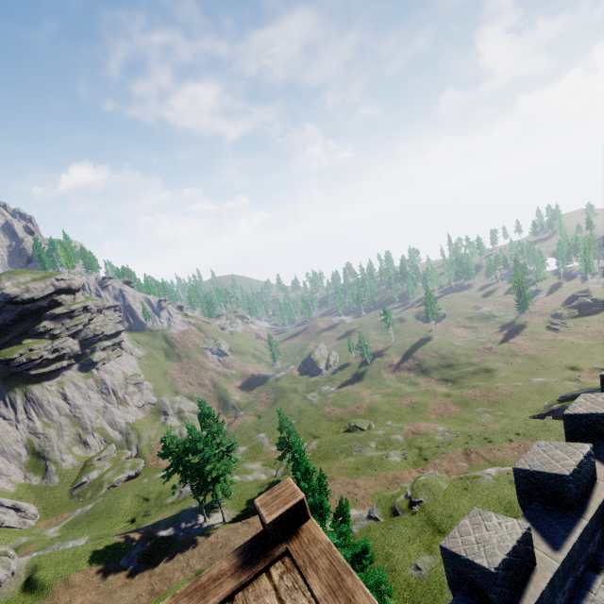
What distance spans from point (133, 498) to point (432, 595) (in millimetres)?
48606

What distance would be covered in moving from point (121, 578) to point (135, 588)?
6.80ft

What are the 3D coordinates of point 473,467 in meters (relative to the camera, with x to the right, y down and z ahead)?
(21.02, 20.33, 37.06)

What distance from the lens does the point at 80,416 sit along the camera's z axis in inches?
2520

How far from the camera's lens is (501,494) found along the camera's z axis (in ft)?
86.8

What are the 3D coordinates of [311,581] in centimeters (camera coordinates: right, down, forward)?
(6, 169, 182)

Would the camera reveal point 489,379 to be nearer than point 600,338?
Yes

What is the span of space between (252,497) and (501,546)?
140 ft

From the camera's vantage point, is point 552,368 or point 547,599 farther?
point 552,368

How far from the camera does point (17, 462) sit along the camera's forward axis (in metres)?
54.8

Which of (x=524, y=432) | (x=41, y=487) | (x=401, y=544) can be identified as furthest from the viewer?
(x=41, y=487)

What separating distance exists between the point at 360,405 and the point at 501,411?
84.3 feet

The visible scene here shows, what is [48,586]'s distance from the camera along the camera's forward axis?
28172mm

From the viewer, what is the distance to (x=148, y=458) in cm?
6288

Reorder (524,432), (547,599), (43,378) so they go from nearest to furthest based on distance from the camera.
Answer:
(547,599) → (524,432) → (43,378)

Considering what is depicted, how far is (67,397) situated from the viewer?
2554 inches

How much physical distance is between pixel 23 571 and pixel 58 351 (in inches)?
1859

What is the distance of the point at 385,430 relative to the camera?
5128 centimetres

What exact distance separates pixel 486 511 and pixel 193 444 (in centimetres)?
3461

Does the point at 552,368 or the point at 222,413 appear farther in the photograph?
the point at 222,413

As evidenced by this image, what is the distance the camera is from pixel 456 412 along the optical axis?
177 feet

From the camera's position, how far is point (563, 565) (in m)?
6.11

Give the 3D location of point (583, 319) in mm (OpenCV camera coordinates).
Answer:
(70486, 4368, 75562)
